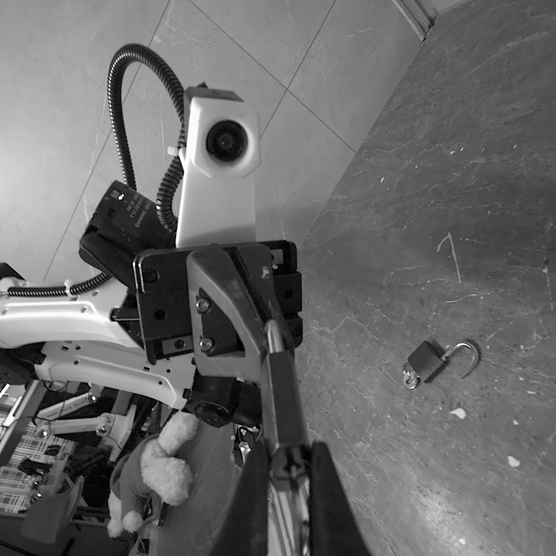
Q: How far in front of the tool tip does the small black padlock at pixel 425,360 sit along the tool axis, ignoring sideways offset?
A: I'd say 18.8 cm.
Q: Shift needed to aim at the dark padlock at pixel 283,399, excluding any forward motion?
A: Shift it 0.1 cm to the left and 1.3 cm up.
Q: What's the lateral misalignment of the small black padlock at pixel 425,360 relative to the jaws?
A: About 14.5 cm to the right, I think.
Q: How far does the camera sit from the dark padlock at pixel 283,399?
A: Maybe 9.6 cm.
